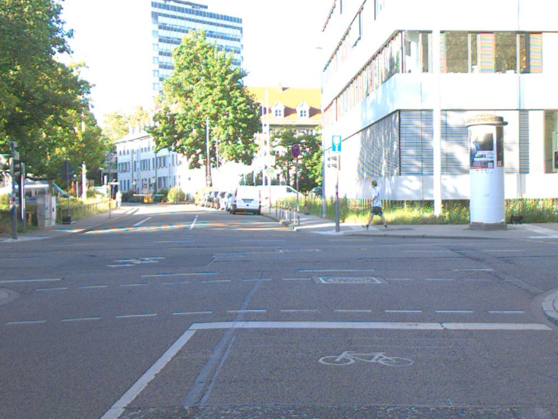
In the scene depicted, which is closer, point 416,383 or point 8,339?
point 416,383

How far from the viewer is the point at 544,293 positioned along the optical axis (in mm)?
14684

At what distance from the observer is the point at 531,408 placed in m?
6.97

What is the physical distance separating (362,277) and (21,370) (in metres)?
8.87

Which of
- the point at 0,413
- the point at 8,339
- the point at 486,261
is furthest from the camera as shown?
the point at 486,261

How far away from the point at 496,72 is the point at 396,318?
4269cm

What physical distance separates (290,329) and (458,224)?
28861mm

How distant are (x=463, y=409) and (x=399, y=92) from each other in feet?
133

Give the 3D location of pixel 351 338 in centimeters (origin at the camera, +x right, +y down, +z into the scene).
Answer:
(79, 133, 1034)

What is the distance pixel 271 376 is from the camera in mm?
8239

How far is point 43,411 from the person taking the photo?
7.29m

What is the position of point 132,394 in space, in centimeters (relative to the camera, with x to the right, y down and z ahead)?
(-114, 139, 770)

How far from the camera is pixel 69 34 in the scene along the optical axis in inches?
1781

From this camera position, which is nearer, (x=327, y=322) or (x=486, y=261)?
(x=327, y=322)

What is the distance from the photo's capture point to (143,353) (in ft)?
31.8

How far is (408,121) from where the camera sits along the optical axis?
1839 inches

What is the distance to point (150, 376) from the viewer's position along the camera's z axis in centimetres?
834

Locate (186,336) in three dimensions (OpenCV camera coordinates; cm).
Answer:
(-101, 133, 1066)

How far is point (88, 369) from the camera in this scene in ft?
29.2

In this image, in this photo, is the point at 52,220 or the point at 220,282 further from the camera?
the point at 52,220

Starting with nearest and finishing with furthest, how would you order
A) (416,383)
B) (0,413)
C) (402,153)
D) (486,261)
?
(0,413), (416,383), (486,261), (402,153)

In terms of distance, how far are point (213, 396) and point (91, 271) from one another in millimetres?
13165

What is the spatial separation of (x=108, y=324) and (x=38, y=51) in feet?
85.7
